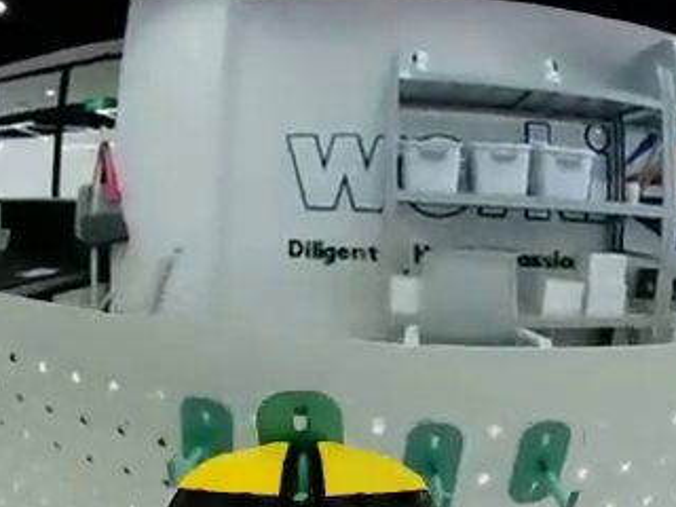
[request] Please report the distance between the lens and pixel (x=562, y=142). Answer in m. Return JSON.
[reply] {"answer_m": 2.44}
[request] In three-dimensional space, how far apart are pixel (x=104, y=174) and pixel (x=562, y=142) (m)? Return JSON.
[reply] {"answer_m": 2.76}
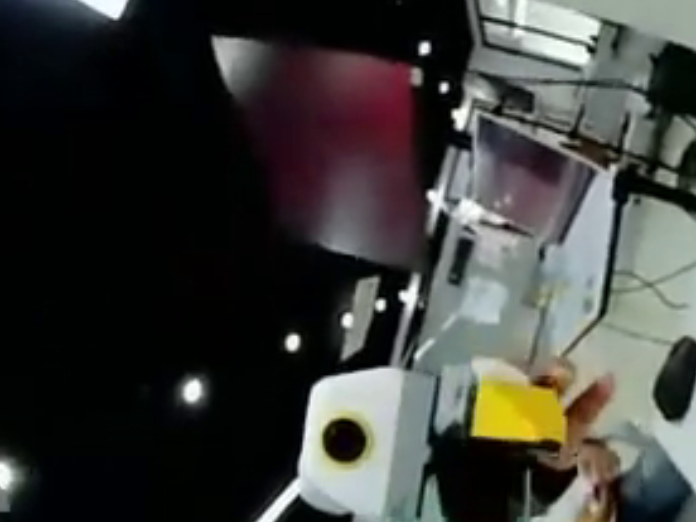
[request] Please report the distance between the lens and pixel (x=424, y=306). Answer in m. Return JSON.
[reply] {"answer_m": 6.56}
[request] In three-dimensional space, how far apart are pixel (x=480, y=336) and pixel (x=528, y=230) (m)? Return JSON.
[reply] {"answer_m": 5.33}
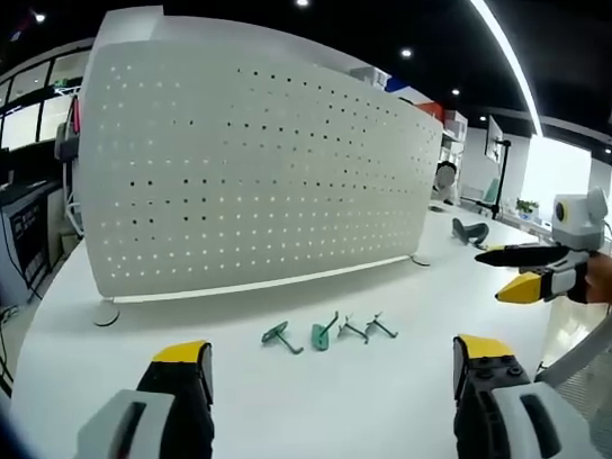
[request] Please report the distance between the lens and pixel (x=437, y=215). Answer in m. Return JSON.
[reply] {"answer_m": 1.22}
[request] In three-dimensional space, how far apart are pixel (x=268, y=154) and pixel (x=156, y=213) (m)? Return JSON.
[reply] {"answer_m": 0.18}
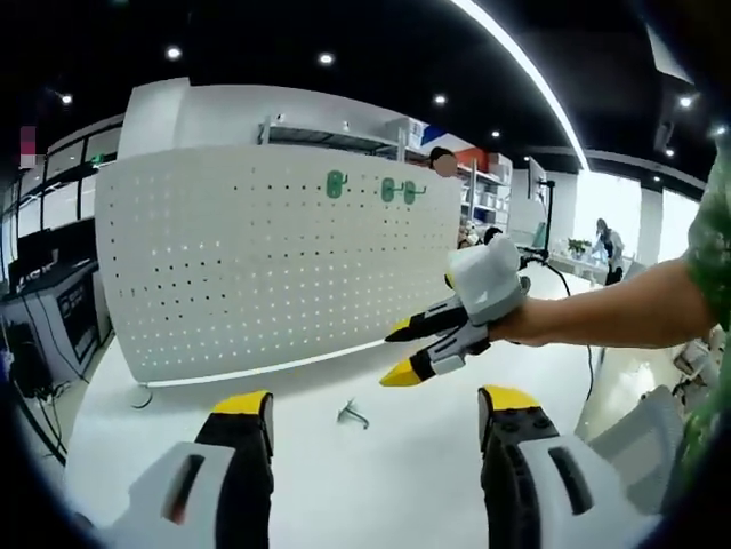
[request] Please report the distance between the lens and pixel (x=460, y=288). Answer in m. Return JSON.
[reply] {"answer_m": 0.22}
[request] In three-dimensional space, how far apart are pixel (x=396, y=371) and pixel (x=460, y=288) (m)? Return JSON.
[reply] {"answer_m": 0.11}
